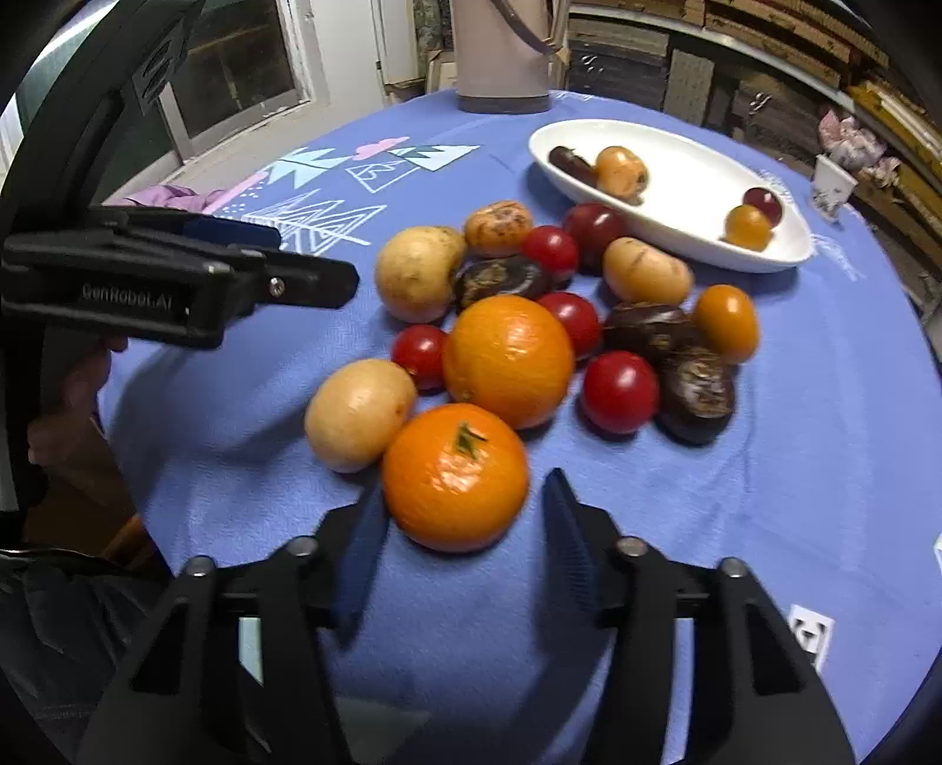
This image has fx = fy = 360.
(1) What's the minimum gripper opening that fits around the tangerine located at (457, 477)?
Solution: Looks like 4.3 cm.
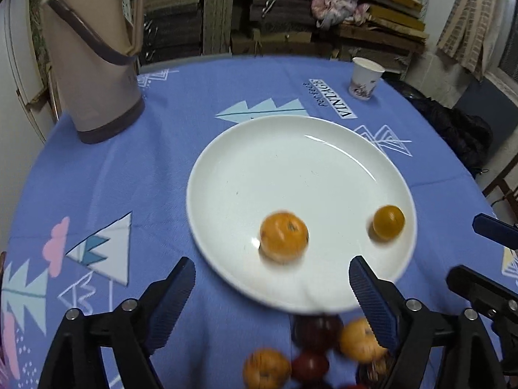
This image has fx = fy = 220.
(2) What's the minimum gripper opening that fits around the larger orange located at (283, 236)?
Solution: Looks like 4.3 cm.
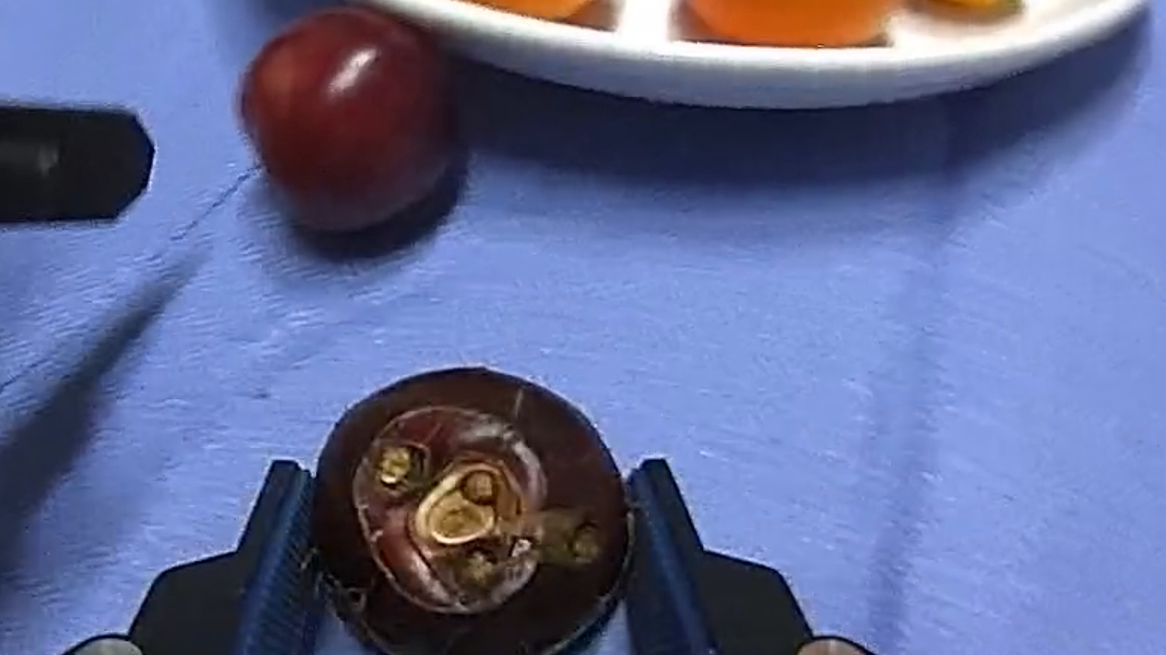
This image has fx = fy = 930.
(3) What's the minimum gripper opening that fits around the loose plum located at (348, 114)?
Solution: Looks like 3.6 cm.
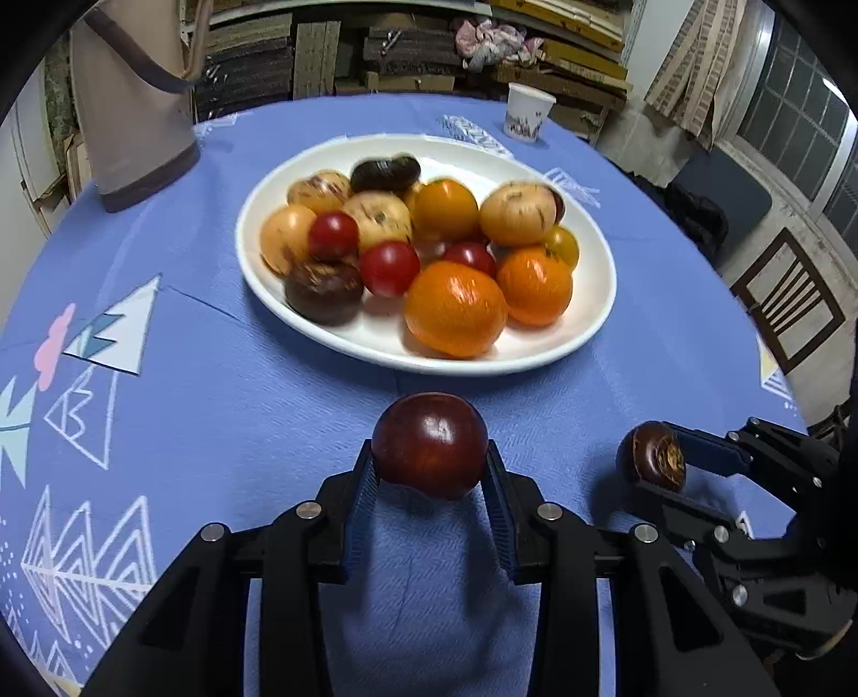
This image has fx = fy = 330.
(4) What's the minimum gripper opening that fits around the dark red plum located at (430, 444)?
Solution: Looks like 3.9 cm.
